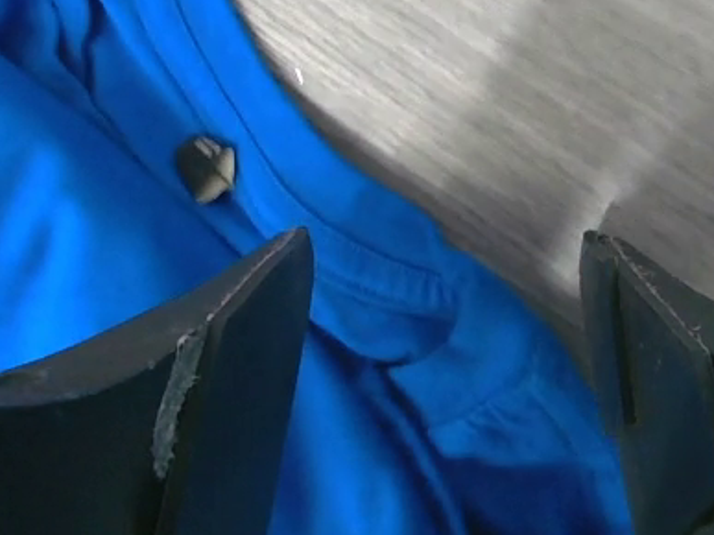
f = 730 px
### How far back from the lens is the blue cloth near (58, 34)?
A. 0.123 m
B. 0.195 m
B. 0.195 m

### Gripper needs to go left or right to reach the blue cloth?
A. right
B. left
B. left

